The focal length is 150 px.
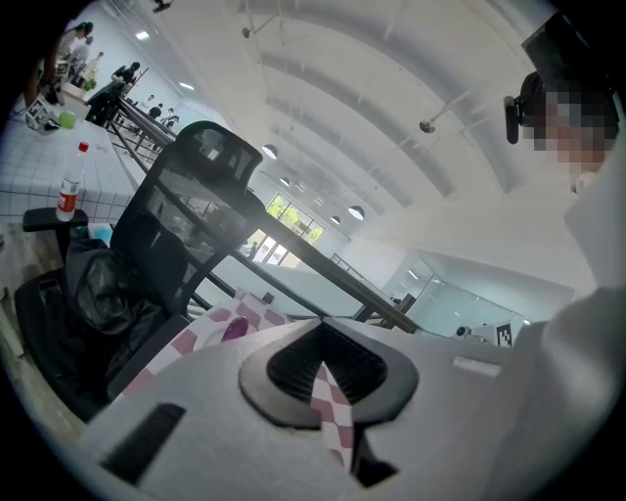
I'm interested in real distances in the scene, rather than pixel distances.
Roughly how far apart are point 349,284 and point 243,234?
1.601ft

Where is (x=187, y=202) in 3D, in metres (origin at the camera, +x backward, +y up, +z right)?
(-0.395, 0.159, -0.432)

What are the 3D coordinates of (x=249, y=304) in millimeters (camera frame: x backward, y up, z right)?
(-478, -196, -230)

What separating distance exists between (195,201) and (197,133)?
0.798 feet

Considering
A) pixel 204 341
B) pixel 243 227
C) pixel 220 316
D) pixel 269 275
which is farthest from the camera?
pixel 269 275

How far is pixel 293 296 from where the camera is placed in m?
0.660

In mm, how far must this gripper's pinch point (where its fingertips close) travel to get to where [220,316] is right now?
383

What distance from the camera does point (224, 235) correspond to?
43.8cm

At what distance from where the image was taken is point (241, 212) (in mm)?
453

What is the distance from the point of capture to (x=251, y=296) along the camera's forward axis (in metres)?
0.529

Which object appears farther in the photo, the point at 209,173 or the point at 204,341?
the point at 209,173

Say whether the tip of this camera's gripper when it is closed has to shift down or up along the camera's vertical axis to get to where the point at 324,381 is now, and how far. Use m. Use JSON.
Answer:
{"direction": "down", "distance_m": 0.346}

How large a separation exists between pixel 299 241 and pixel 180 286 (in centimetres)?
46.2

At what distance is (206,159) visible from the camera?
375 millimetres

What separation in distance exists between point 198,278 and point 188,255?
8.1cm

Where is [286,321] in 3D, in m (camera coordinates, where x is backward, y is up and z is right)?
(-0.528, -0.278, -0.112)

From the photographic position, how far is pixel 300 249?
23.31 inches

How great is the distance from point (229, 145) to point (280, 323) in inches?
25.31

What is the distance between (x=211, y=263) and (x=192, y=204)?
21.4 centimetres

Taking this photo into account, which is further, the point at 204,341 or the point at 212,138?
the point at 212,138

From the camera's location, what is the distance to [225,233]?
17.28 inches

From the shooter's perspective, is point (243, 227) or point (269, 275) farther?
point (269, 275)

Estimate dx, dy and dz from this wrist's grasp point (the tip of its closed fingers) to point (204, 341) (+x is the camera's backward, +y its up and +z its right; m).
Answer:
(-0.143, -0.152, -0.254)

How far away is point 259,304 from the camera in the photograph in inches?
20.28

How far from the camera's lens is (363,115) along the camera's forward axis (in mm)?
2416

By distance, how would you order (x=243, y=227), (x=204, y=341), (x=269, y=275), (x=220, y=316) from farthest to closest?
(x=269, y=275)
(x=243, y=227)
(x=220, y=316)
(x=204, y=341)
